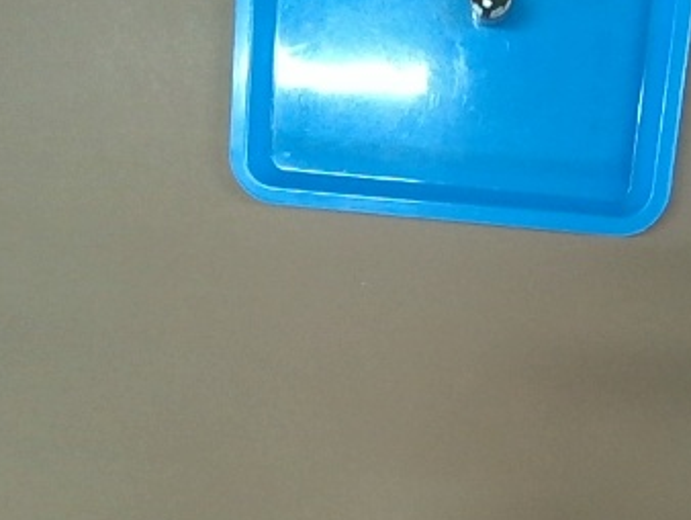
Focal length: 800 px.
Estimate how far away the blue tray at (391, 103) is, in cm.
59.1
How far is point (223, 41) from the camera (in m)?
0.612
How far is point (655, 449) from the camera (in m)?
0.655
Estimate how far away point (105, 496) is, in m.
0.678
